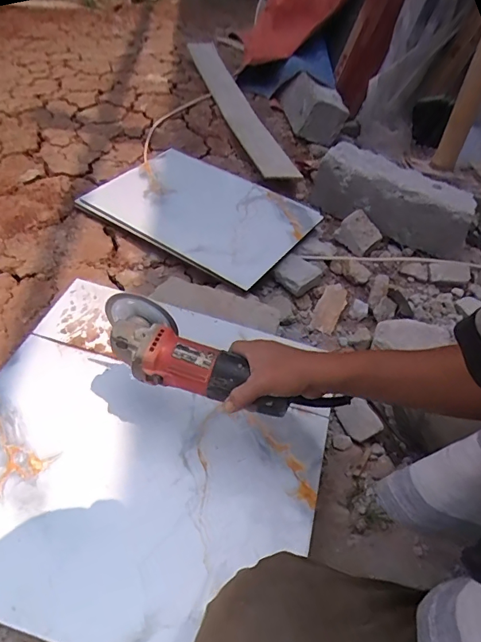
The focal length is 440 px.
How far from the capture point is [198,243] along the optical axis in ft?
3.321

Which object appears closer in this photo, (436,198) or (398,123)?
(436,198)

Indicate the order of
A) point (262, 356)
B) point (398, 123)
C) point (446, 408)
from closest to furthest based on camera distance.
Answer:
point (446, 408) < point (262, 356) < point (398, 123)

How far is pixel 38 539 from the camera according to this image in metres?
0.512

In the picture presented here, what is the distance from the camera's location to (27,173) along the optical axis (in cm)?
112.4

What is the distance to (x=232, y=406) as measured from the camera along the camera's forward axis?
1.747 feet

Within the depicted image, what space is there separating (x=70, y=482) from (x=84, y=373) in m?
0.170

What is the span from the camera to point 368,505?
717mm

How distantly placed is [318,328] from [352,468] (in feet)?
1.081

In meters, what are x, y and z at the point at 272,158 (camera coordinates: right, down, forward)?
(0.110, -0.563, 1.515)

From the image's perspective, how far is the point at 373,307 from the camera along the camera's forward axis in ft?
3.380

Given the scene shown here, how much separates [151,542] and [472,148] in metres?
1.771

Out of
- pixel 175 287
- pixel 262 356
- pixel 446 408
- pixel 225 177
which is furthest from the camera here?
pixel 225 177

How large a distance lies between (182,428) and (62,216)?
67.9 cm

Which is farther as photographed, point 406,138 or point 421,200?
point 406,138

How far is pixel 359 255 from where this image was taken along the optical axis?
1162 mm

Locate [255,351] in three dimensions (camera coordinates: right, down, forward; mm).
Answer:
(18, 39, 551)

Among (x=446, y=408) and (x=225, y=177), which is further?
(x=225, y=177)

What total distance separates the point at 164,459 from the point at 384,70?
160.8 centimetres

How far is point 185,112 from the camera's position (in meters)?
1.734

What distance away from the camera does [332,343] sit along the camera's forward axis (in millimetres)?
964

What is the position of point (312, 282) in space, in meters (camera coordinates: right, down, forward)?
(0.176, -0.093, 1.065)

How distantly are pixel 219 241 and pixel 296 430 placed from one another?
0.529 metres
